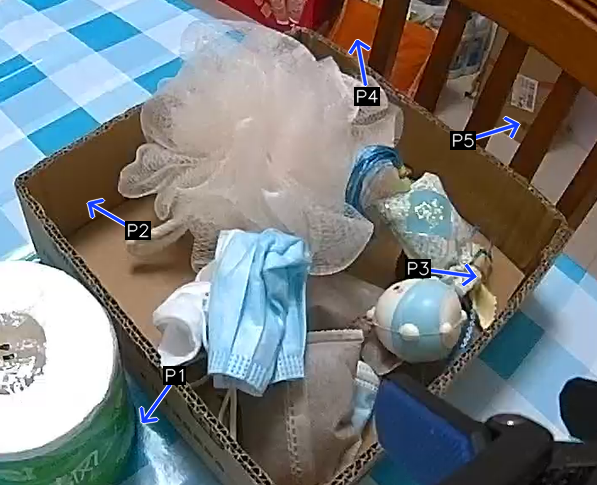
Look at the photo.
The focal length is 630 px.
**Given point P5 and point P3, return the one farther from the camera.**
point P5

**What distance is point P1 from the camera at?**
348 mm

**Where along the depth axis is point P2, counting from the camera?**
407 mm

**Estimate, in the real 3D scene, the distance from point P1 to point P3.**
211 mm

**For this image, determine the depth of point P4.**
1708 mm

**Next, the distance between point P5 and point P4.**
517 mm

